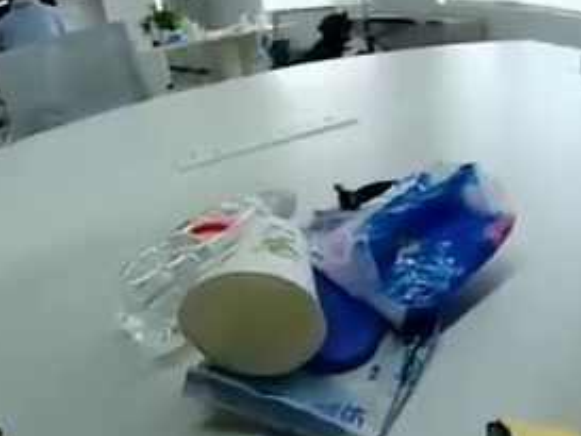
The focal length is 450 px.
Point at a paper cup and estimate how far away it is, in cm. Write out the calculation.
Location: (252, 313)
Endpoints: (218, 264), (318, 347)
Span in the image = sqrt((318 - 218)^2 + (347 - 264)^2) = 130 px
True span: about 6.7 cm
Depth = focal length * true span / span in the image = 450 * 6.7 / 130 = 23.2 cm
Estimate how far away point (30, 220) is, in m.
0.54
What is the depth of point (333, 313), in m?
0.26
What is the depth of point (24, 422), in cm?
24.4
